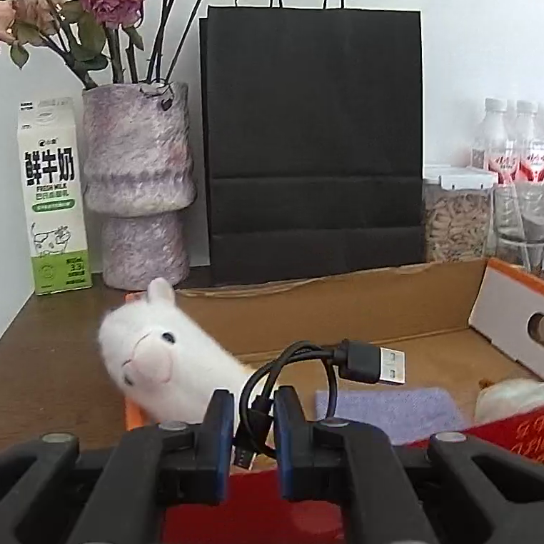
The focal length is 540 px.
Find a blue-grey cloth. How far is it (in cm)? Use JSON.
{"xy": [410, 415], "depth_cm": 35.3}
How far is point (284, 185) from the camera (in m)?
0.61
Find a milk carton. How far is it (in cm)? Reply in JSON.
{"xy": [46, 134], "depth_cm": 57.3}
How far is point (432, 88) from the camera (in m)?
0.70
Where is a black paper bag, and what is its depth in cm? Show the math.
Position in the image: (312, 99)
Opposite edges: (205, 145), (421, 139)
Span in the image = sqrt((421 - 205)**2 + (145 - 139)**2) = 216 px
Actual span ~ 25.3 cm
Distance from the camera = focal length * actual span / span in the image = 540 * 25.3 / 216 = 63.2 cm
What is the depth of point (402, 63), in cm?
57.2
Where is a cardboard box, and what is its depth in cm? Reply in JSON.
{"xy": [466, 325], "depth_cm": 49.0}
